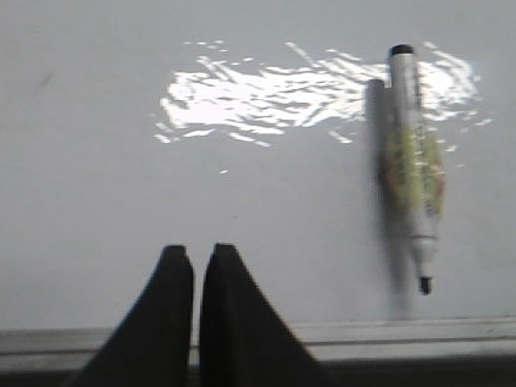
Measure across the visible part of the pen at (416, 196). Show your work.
True span ≈ 12.3 cm
Opposite edges: (410, 46), (420, 289)
Span in pixels = √((420 - 410)² + (289 - 46)²) = 243 px
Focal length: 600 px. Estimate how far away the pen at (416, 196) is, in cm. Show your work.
Distance from the camera = focal length · true span / span in pixels = 600 · 12.3 / 243 = 30.4 cm
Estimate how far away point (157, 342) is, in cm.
7.8
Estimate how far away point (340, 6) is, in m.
0.355
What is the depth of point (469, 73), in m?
0.346
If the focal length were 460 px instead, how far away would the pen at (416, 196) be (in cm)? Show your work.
Distance from the camera = focal length · true span / span in pixels = 460 · 12.3 / 243 = 23.3 cm
